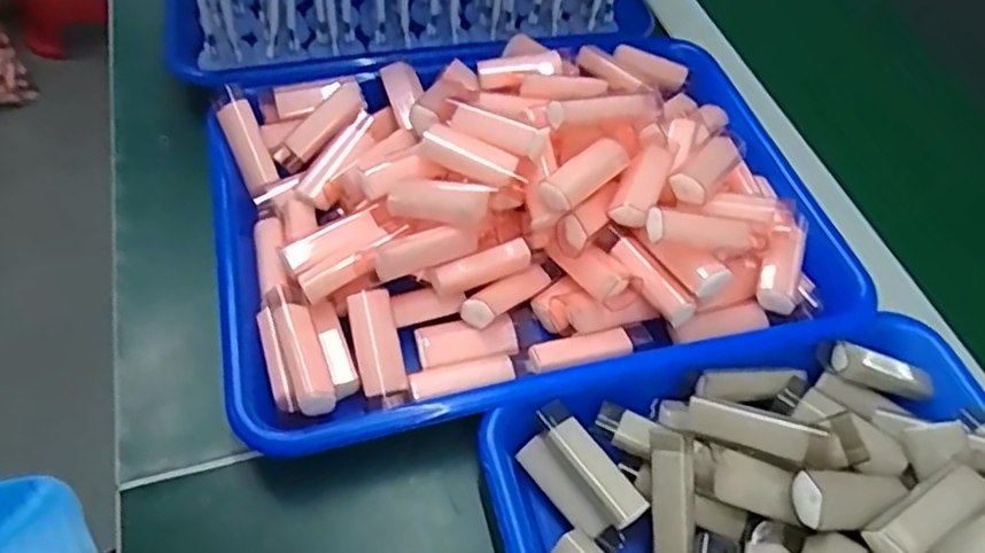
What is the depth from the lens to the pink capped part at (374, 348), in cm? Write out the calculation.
Edges: (365, 290), (390, 407)
Physical span across the view ≈ 5.8 cm
Span in pixels = sqrt((390 - 365)^2 + (407 - 290)^2) = 120 px
Focal length ≈ 740 px
Depth = focal length * physical span / span in pixels = 740 * 5.8 / 120 = 35.8 cm
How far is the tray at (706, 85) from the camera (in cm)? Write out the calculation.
Edges: (222, 396), (863, 265)
Physical span across the view ≈ 36.9 cm
Span in pixels = sqrt((863 - 222)^2 + (396 - 265)^2) = 654 px
Depth = focal length * physical span / span in pixels = 740 * 36.9 / 654 = 41.8 cm
